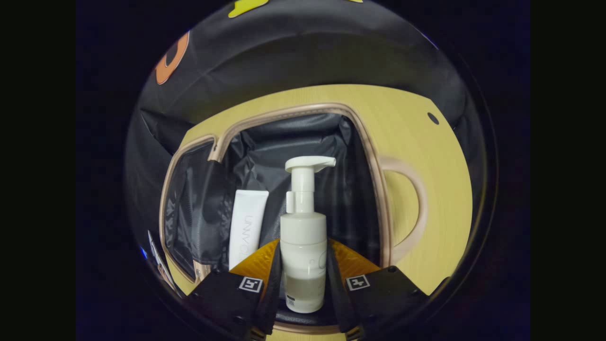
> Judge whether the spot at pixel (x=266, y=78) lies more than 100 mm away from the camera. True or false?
True.
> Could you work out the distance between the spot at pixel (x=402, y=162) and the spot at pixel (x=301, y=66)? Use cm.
Approximately 36.6 cm.
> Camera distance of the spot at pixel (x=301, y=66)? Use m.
Approximately 0.307 m.
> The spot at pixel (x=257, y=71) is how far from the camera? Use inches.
Approximately 12.7 in.
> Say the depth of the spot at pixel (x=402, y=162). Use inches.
Approximately 9.0 in.
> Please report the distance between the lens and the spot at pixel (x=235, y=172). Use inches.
Approximately 10.7 in.
